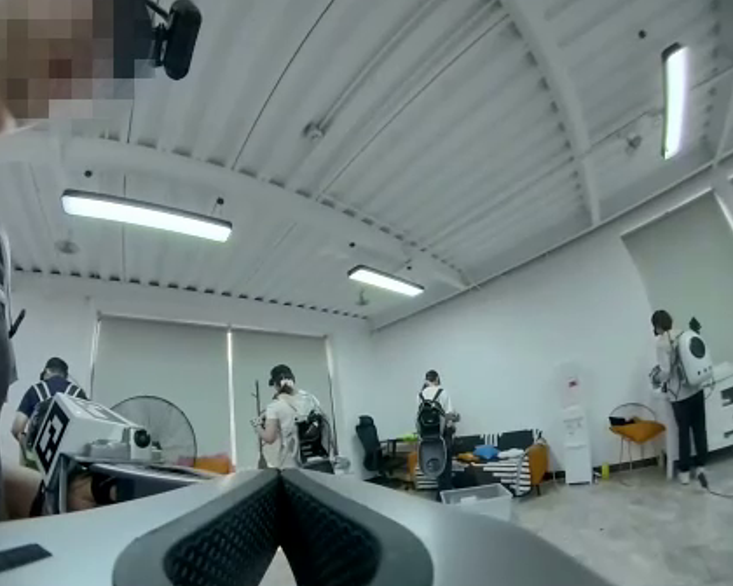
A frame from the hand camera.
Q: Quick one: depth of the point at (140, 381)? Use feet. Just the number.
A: 7.0
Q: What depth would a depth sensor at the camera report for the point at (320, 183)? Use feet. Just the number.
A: 6.5
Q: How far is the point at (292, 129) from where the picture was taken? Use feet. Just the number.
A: 5.0
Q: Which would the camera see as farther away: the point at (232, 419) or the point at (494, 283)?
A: point at (494, 283)
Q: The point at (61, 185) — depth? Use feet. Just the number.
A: 3.5
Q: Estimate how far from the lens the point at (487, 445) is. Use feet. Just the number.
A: 10.0
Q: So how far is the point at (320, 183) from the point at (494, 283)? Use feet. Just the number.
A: 9.3
